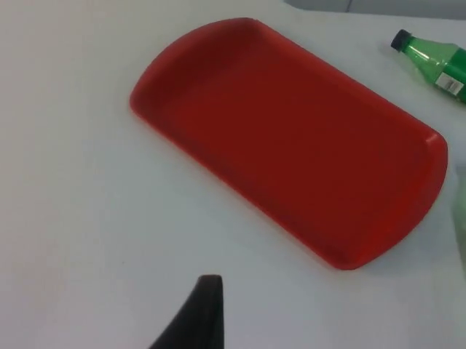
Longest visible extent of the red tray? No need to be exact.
It comes to about 15in.

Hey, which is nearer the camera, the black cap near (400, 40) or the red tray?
Looks like the red tray.

